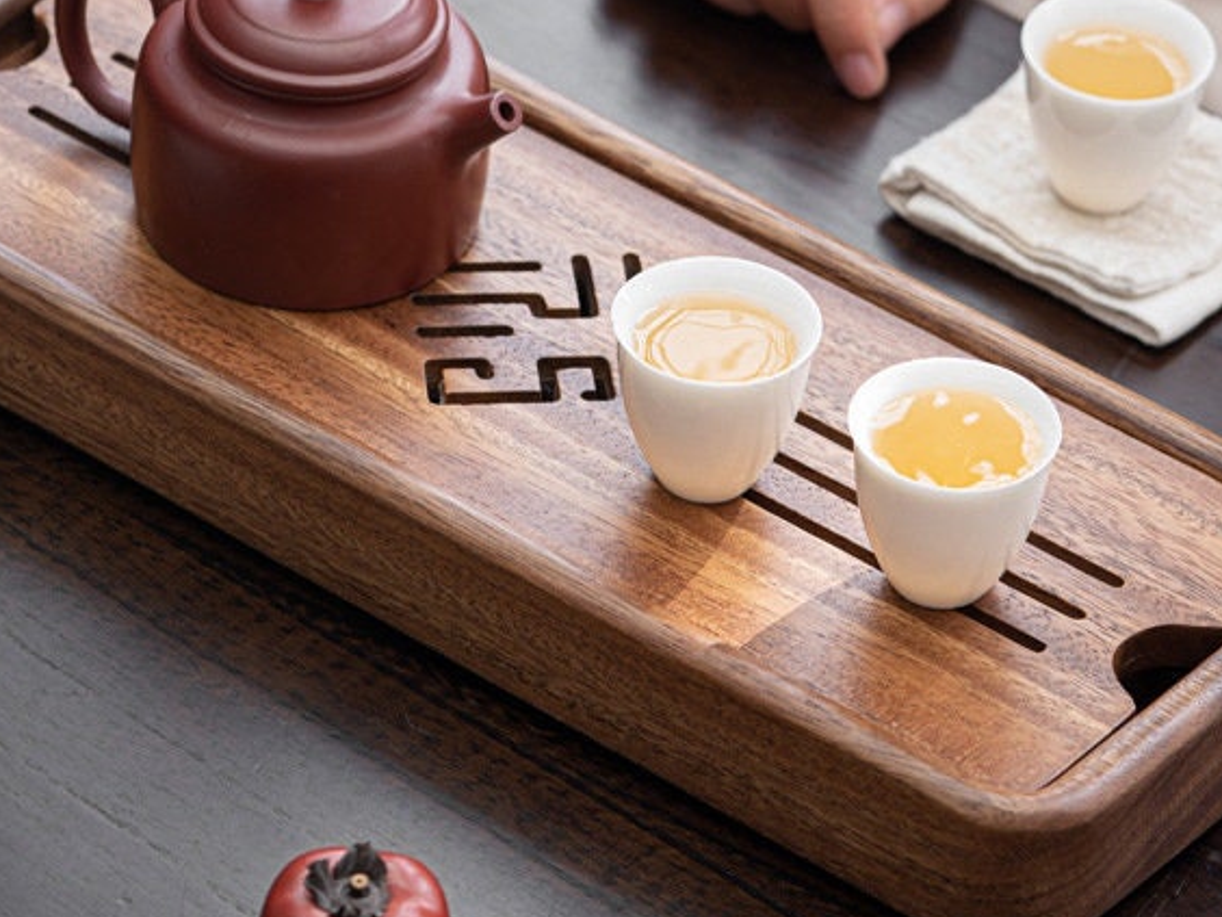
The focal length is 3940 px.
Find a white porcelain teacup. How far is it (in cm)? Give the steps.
Location: (947, 514)
Endpoints: (939, 608), (958, 358)
Apparent size = sqrt((958 - 939)**2 + (608 - 358)**2) = 251 px
Physical size ~ 5.9 cm
Distance = focal length * physical size / apparent size = 3940 * 5.9 / 251 = 92.6 cm
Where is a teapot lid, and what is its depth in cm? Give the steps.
Location: (317, 16)
Endpoints: (187, 11), (449, 20)
Apparent size = sqrt((449 - 187)**2 + (20 - 11)**2) = 262 px
Physical size ~ 6.6 cm
Distance = focal length * physical size / apparent size = 3940 * 6.6 / 262 = 99.3 cm
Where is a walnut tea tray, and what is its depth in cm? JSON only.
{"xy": [566, 501], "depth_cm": 95.9}
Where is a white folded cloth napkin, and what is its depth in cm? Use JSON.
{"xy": [1129, 248], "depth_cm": 108.1}
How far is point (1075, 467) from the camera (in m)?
0.991
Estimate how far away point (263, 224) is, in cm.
98.8
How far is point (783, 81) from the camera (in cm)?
115.0
